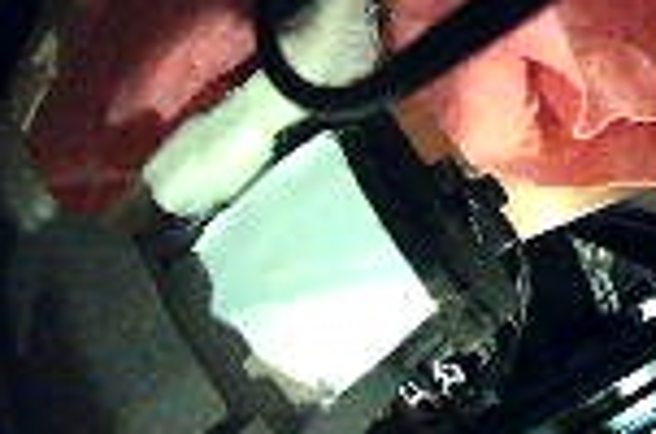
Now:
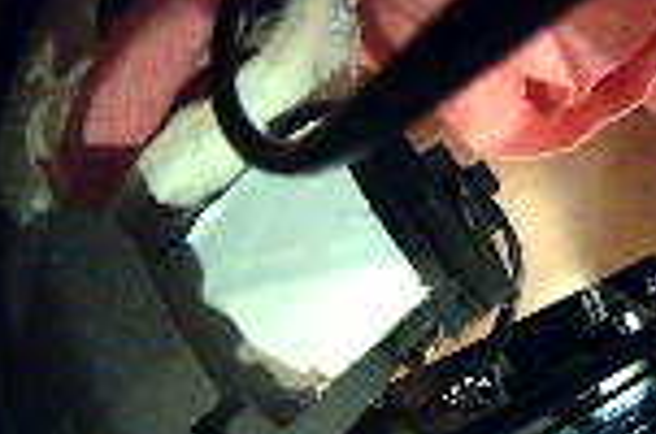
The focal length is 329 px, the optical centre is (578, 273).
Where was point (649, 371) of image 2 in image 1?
out of view
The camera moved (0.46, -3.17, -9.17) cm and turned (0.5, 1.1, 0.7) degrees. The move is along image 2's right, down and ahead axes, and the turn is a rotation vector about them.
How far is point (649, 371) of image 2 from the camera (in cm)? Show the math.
In image 1: out of view, so can't triangulate
Depth ≈ 32.7 cm
